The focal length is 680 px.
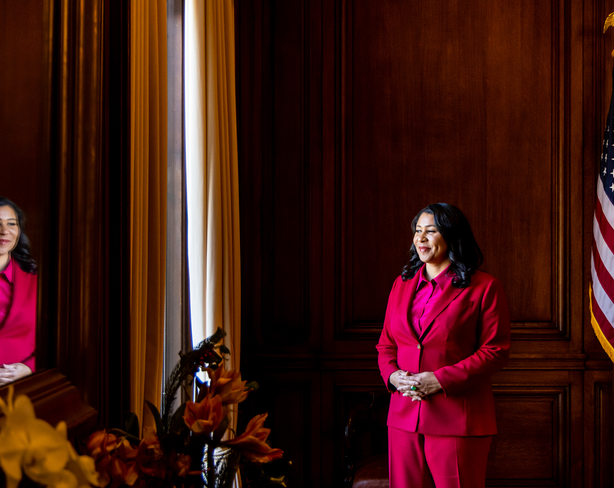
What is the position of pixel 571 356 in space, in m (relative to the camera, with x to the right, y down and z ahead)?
(1.56, 0.66, 3.99)

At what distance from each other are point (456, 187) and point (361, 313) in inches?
37.7

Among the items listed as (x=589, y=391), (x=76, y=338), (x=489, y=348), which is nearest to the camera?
(x=76, y=338)

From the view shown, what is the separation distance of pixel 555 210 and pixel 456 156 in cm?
67

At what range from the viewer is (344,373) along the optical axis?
4.06 m

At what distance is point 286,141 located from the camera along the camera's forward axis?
163 inches

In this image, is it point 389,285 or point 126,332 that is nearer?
point 126,332

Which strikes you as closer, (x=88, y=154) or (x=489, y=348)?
(x=88, y=154)

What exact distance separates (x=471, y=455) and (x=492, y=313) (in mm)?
591

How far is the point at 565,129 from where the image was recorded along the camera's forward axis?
4041 mm

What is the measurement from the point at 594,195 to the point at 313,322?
6.03 feet

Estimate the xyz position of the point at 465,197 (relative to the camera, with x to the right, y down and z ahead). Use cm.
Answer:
(96, -28, 411)

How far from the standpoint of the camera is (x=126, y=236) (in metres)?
1.70

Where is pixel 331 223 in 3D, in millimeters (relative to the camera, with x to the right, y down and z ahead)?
(147, -126, 4110)

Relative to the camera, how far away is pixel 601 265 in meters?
3.76

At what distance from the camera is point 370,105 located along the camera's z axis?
4137 mm

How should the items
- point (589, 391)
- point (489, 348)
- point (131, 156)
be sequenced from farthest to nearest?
point (589, 391)
point (489, 348)
point (131, 156)

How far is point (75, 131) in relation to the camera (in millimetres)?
1420

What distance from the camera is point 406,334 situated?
117 inches

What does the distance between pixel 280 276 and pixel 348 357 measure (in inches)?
24.8

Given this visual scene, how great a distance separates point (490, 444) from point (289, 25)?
104 inches

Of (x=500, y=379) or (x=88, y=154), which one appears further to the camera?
(x=500, y=379)

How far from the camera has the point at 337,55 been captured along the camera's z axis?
412cm
